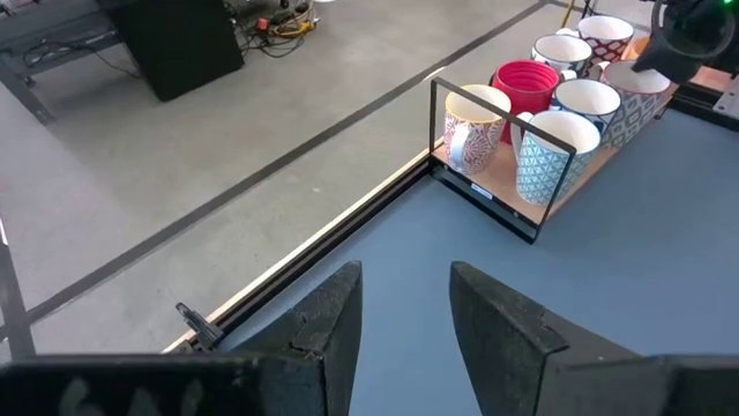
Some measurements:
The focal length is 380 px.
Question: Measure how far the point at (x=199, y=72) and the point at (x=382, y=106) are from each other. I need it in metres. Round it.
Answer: roughly 1.2 meters

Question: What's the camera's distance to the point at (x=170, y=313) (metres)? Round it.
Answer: I'd say 1.4 meters.

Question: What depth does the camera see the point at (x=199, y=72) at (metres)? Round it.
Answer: Maybe 2.4 meters.

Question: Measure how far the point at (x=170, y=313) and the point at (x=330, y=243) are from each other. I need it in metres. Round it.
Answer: I get 1.2 meters.

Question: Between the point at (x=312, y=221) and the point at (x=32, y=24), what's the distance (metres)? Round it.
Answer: Estimated: 2.1 meters.

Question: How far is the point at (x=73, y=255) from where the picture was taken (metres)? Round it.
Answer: Around 1.7 meters.

